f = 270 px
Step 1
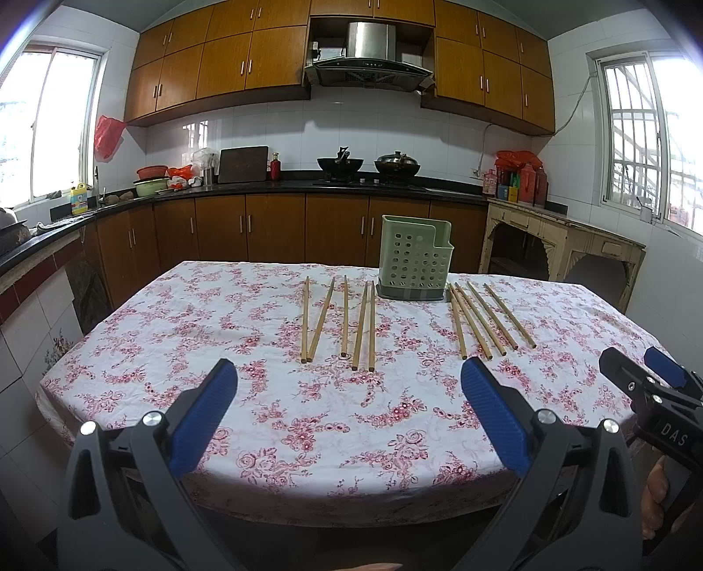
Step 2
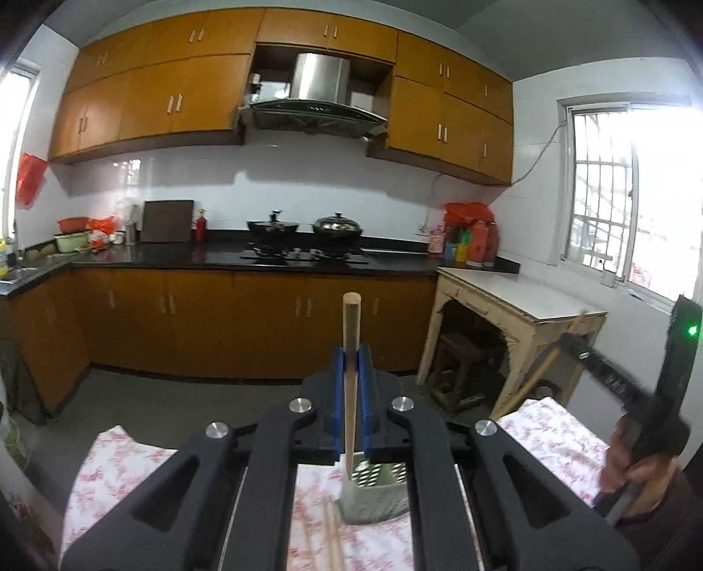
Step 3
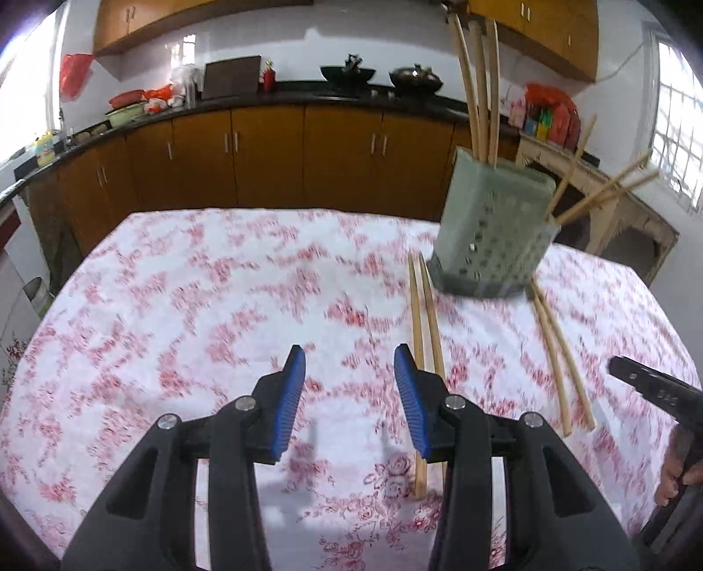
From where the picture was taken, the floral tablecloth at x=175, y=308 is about 0.22 m away.
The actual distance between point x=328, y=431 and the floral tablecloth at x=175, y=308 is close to 0.18 m.
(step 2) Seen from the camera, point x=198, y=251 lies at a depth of 1.41 m.
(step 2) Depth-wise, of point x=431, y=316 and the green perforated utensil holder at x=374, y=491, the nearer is the green perforated utensil holder at x=374, y=491.
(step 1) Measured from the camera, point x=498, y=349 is 0.35 m away.
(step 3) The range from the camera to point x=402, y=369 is 0.11 m.
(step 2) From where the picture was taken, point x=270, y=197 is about 1.71 m away.
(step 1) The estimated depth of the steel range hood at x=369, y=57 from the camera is 1.23 m.
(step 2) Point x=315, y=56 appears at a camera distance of 1.20 m.
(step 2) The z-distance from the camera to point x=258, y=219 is 1.73 m.
